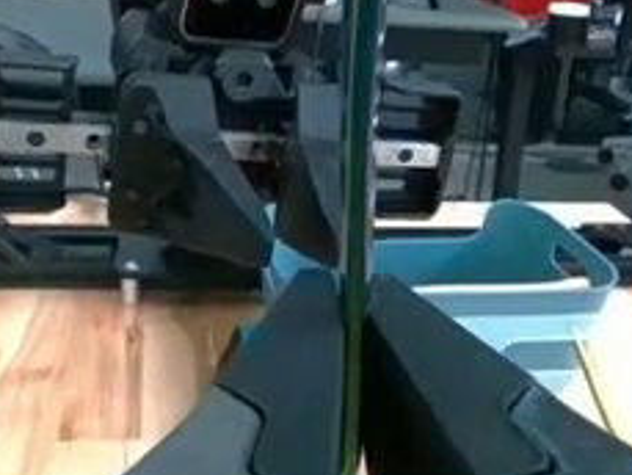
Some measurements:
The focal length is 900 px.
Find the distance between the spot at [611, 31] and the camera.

90.9 inches.

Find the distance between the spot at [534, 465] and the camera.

2.5 inches.

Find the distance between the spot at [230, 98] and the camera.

12.7 inches.

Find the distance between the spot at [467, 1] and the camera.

44.3 inches.

